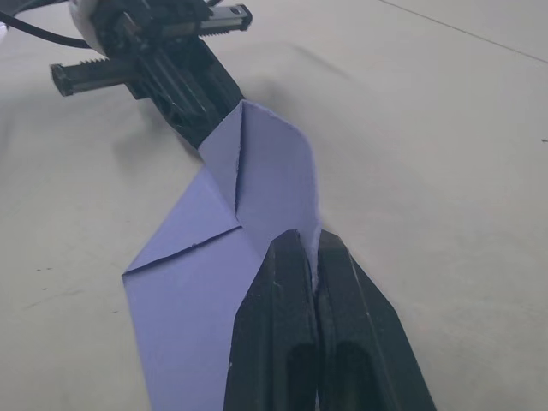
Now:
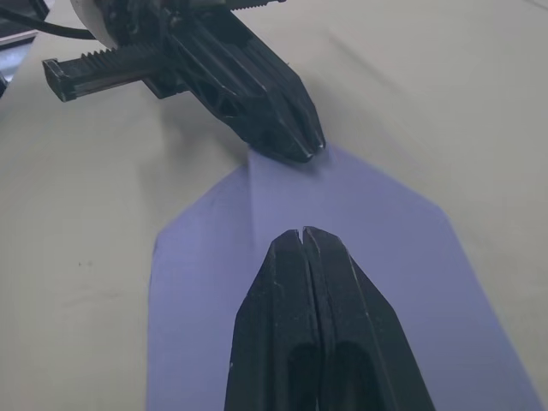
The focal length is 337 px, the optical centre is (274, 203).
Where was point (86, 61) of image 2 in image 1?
moved
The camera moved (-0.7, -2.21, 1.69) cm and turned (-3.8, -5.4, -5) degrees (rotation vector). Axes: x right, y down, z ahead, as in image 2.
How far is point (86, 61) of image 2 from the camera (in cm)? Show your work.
Same point in image 1: it moved, so can't triangulate
Depth ~ 12.2 cm
